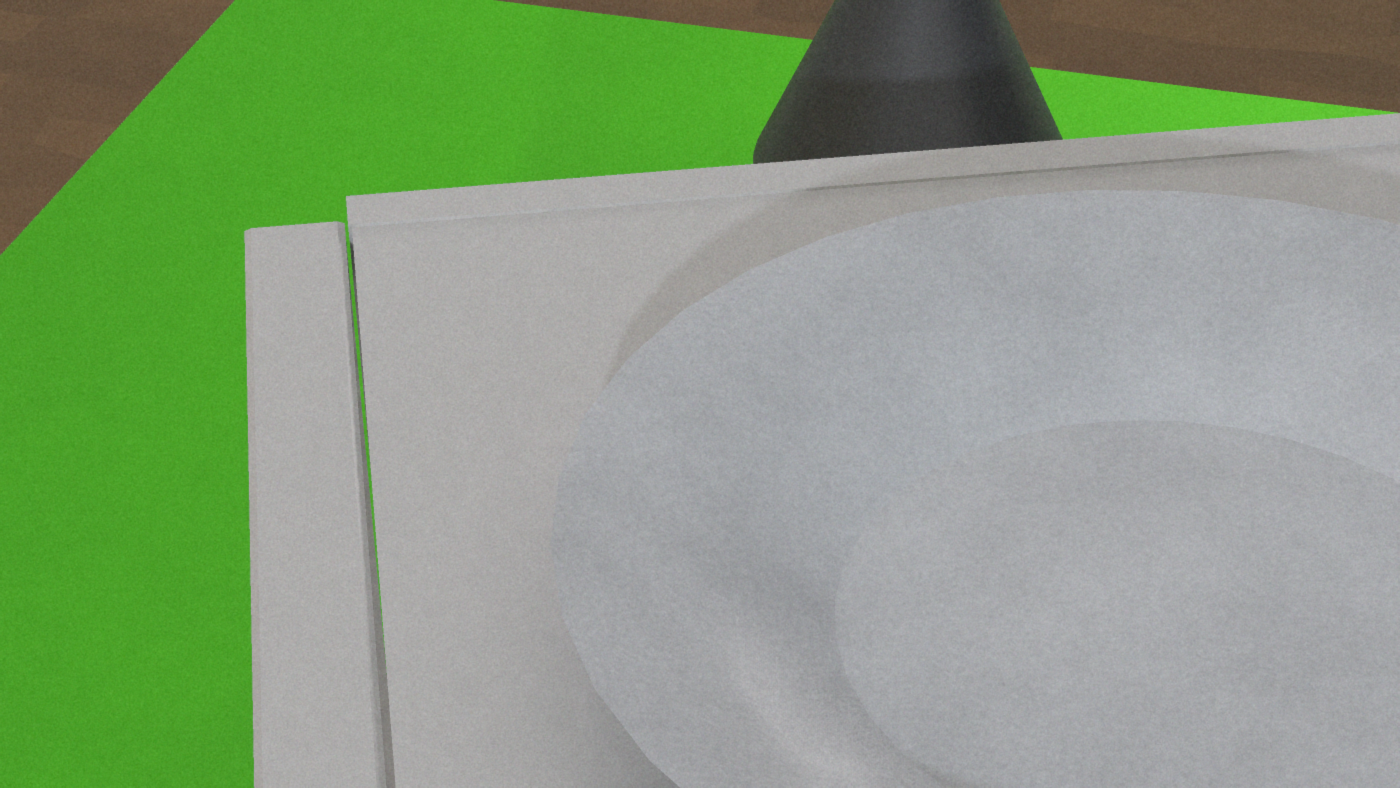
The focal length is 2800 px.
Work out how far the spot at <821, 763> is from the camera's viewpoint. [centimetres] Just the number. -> 28.4
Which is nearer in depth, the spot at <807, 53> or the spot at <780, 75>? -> spot at <807, 53>
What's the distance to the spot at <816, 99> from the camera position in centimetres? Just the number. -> 50.0
